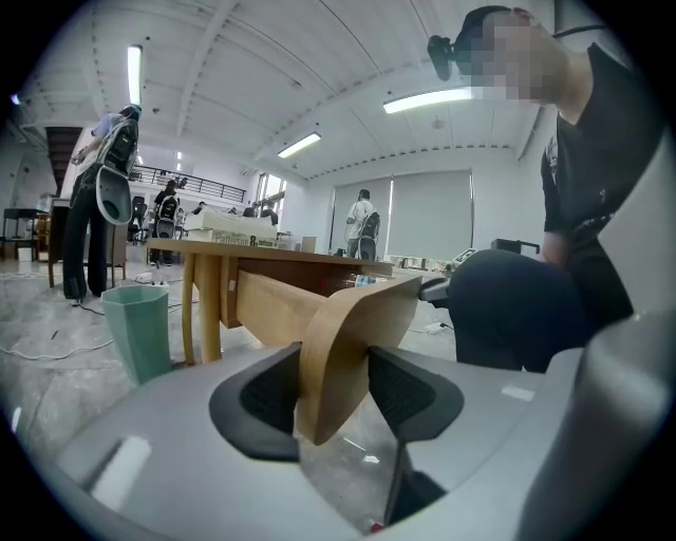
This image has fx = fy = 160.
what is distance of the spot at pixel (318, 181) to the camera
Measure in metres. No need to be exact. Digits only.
4.7
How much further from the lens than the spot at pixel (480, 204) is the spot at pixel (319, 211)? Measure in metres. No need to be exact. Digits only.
2.4
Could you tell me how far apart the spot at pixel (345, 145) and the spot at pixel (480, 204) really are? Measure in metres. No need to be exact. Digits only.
3.1
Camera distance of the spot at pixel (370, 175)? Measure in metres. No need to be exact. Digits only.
3.7
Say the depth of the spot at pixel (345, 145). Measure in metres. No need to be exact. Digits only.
3.0
